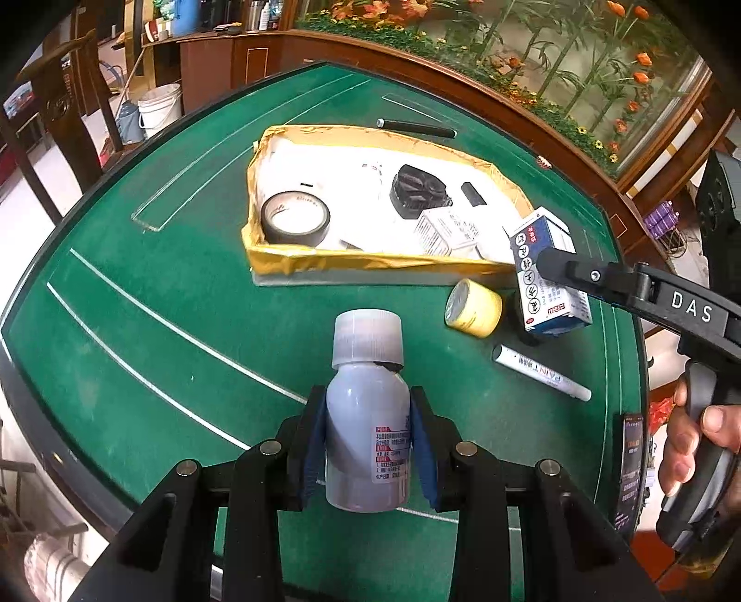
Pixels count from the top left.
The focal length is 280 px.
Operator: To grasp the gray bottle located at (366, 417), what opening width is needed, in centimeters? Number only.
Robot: 3.1
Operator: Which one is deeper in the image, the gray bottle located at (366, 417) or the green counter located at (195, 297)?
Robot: green counter
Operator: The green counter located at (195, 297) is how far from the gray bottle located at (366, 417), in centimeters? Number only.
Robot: 16.5
